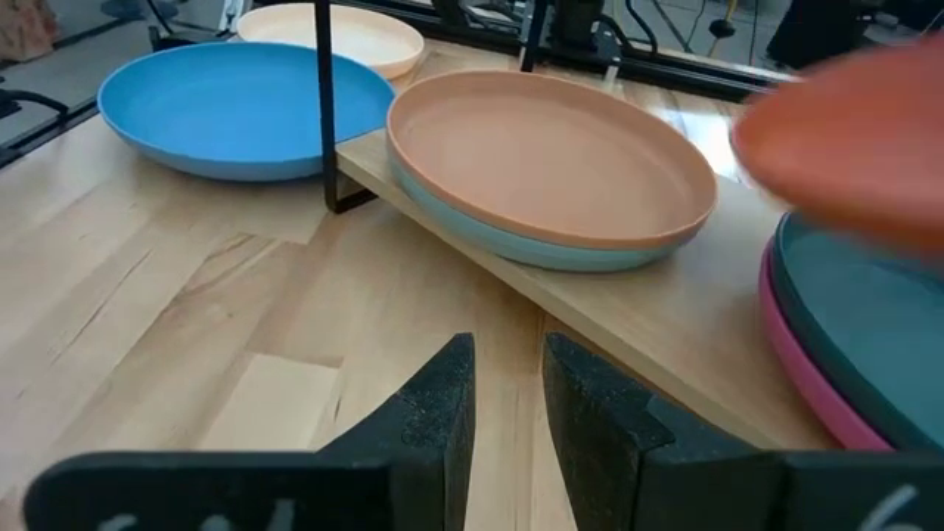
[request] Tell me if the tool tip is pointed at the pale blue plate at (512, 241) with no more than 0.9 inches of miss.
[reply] yep
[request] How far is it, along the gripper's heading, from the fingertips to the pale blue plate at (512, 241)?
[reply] about 4.3 inches
